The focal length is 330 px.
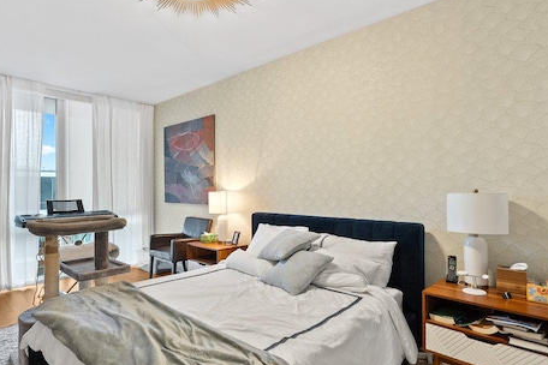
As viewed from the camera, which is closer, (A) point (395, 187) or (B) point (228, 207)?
(A) point (395, 187)

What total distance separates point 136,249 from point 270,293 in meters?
3.51

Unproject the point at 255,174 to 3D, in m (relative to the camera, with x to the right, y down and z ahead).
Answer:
(-0.24, -0.09, 3.91)

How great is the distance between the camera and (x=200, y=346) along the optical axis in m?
1.40

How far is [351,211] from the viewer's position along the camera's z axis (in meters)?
3.12

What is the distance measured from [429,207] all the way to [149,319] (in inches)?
86.8

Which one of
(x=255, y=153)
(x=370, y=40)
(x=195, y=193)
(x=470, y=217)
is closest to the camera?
(x=470, y=217)

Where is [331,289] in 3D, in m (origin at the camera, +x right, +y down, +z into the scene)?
(0.39, 0.77, 2.38)

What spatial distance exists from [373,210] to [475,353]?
1257 millimetres

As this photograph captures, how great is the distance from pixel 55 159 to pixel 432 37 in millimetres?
4645

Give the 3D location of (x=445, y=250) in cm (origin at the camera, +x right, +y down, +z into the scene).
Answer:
(128, 52, 264)

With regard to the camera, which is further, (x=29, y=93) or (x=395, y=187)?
(x=29, y=93)

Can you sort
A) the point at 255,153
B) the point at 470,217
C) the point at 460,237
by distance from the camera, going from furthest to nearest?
the point at 255,153, the point at 460,237, the point at 470,217

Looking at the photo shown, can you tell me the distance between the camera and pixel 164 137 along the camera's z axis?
16.9 feet

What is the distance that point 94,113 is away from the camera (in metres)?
4.62

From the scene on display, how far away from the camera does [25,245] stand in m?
3.91

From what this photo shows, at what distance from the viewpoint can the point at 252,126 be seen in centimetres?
394

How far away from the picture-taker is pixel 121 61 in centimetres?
355

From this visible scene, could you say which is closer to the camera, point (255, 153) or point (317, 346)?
point (317, 346)

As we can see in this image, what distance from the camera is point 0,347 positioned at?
238cm

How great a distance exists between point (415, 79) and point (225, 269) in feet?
7.33

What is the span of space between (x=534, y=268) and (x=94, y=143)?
5.05 meters

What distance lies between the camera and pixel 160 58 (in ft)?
11.5
